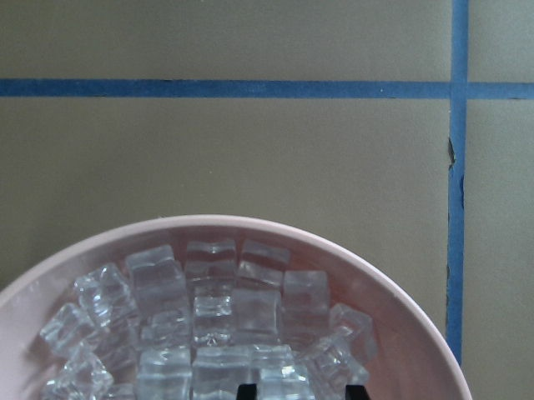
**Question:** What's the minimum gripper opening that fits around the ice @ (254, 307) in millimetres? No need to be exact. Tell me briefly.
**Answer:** Around 21 millimeters, I'd say.

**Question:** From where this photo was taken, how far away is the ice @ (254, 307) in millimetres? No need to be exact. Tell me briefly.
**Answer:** Somewhere near 178 millimeters.

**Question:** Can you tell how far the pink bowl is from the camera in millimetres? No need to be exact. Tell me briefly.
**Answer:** Depth: 165 millimeters.

